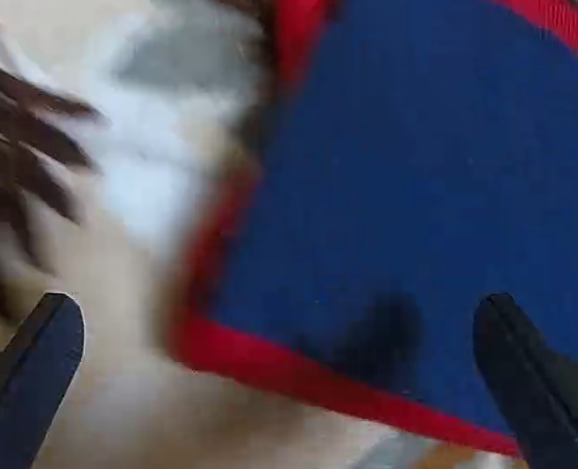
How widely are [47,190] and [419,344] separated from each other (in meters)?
0.108

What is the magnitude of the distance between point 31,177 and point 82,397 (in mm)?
61

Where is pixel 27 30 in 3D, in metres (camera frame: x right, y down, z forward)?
(-0.087, -0.065, 0.153)

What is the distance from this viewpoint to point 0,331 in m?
0.117

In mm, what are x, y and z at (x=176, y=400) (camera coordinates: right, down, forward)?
(-28, 43, 130)

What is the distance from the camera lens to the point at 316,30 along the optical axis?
185 mm

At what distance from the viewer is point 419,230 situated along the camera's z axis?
6.06 inches

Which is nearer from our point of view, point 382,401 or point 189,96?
point 382,401

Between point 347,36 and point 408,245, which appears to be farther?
point 347,36

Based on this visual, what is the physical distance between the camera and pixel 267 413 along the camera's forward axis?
0.454 ft

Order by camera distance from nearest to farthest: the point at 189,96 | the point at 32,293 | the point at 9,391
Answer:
the point at 9,391 → the point at 32,293 → the point at 189,96

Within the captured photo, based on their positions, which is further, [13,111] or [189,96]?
[189,96]

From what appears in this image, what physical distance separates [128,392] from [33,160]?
2.69 inches

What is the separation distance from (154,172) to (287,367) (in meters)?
0.068

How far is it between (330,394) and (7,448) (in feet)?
0.261

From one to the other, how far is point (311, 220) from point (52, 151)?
7.6cm

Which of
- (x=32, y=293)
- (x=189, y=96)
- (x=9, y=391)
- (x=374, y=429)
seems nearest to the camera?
(x=9, y=391)

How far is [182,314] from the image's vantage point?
140mm

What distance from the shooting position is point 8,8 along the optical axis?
15.3cm

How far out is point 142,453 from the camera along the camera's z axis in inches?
4.75

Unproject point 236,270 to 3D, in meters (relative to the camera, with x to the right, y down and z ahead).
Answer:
(-0.013, 0.009, 0.137)

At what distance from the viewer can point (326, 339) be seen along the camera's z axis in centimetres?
13.3

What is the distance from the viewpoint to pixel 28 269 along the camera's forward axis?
12.7cm
